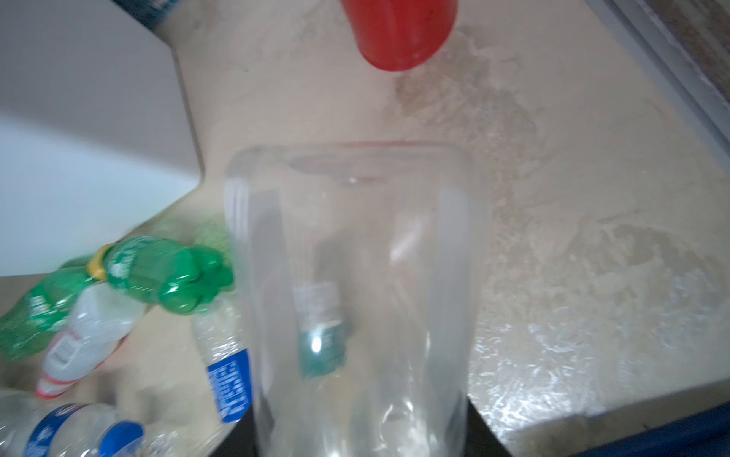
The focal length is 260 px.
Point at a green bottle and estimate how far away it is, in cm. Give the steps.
Location: (171, 275)
Endpoints: (155, 303), (167, 239)
Apparent size = √((167 - 155)² + (303 - 239)²) = 65 px
Physical size ≈ 5.7 cm
Depth = focal length × physical size / apparent size = 260 × 5.7 / 65 = 22.8 cm
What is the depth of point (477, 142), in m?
0.210
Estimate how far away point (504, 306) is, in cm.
19.1
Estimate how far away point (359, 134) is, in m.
0.244
